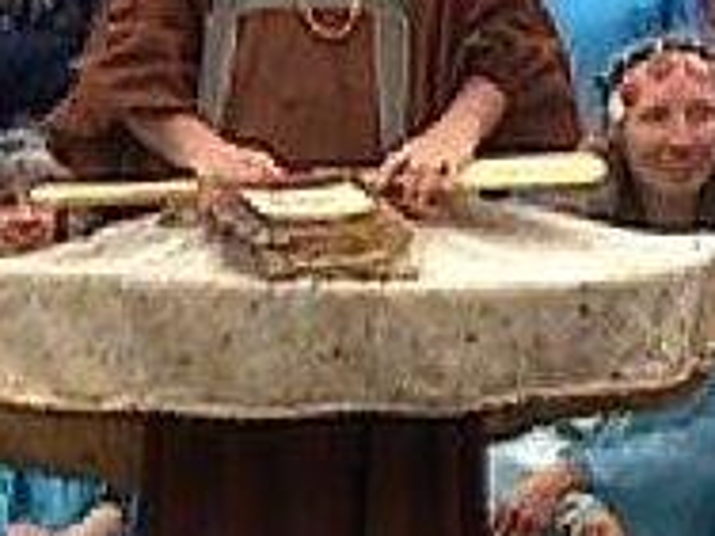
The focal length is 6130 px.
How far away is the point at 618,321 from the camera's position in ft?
26.9

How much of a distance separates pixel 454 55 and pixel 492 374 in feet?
2.45

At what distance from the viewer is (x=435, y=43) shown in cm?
871

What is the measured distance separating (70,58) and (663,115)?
128 centimetres

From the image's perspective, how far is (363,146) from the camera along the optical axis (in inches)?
342

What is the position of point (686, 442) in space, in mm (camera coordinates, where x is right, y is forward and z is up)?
(533, 9966, -283)

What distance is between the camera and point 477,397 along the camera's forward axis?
8.11 meters

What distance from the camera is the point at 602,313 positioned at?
26.8 ft

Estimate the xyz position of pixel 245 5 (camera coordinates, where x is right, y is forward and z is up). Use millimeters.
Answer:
(-158, 8665, 371)

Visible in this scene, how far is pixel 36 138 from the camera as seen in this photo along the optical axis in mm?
10143

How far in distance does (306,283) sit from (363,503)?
741 millimetres

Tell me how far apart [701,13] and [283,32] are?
83.2 inches

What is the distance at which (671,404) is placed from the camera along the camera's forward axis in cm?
866

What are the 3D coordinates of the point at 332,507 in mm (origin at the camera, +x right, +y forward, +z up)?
(-35, 8708, -340)

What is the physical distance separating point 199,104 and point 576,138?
544mm

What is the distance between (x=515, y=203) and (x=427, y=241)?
0.44m

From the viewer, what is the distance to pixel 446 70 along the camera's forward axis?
873 cm

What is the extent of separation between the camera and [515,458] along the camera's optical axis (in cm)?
1002
